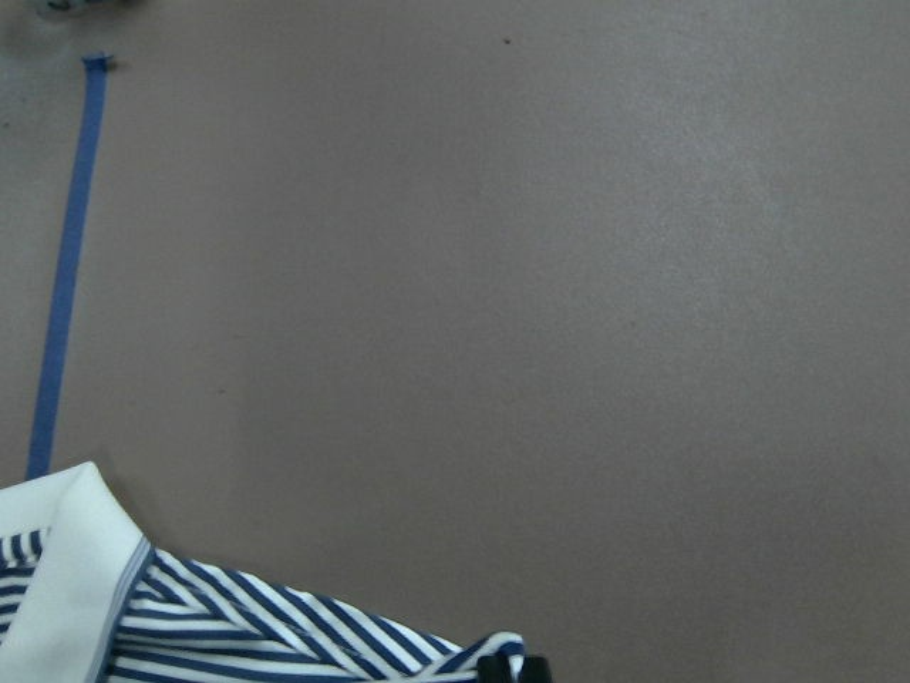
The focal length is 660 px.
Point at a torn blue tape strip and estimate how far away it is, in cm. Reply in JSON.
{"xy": [95, 63], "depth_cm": 29.6}
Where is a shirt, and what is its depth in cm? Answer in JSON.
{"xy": [100, 605], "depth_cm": 22.6}
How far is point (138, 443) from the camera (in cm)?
24.4
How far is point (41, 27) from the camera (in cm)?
30.8
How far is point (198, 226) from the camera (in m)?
0.26
